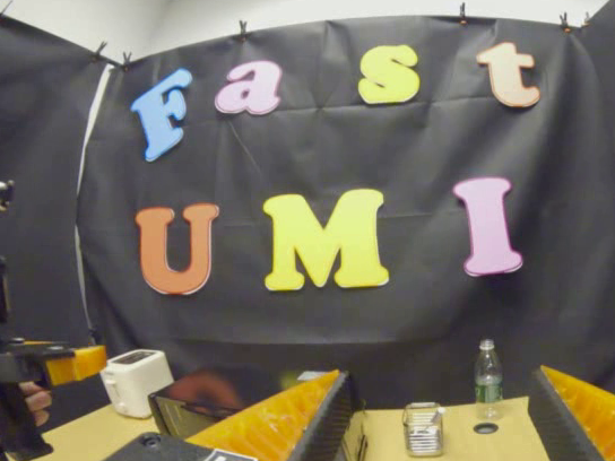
What's the depth to the surface at (239, 163) (m)?
=> 1.175m
how far apart the surface at (585, 372) and the oven at (206, 402)
(in m)
=> 0.948m
what's the real distance the surface at (214, 96) to the surface at (319, 211)
(in m)
=> 0.680m
Is the distance from the camera to the oven at (206, 402) greater than the distance to the surface at (319, 211)?
=> no
